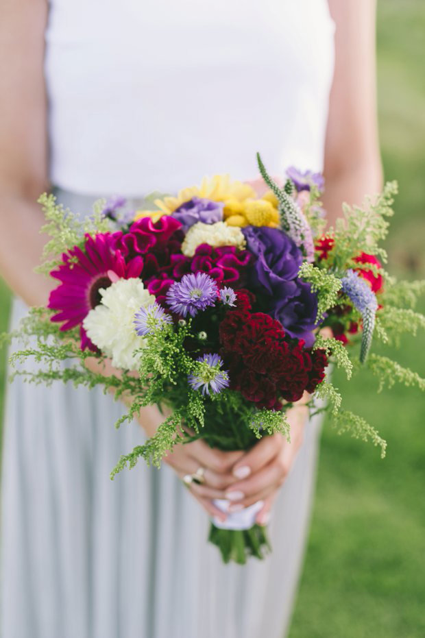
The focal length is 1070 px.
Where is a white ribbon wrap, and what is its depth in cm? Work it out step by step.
Location: (236, 517)
Opposite edges: (213, 517), (256, 514)
Size in pixels = √((256 − 213)² + (517 − 514)²) = 43 px
Actual size ≈ 4.0 cm
Depth = focal length × actual size / size in pixels = 1070 × 4.0 / 43 = 99.5 cm
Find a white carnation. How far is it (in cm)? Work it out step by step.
Location: (118, 321)
Opposite edges: (113, 364), (124, 279)
Size in pixels = √((124 − 113)² + (364 − 279)²) = 86 px
Actual size ≈ 6.1 cm
Depth = focal length × actual size / size in pixels = 1070 × 6.1 / 86 = 75.9 cm
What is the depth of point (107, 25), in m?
1.010
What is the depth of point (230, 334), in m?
0.734
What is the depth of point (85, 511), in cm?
112.7
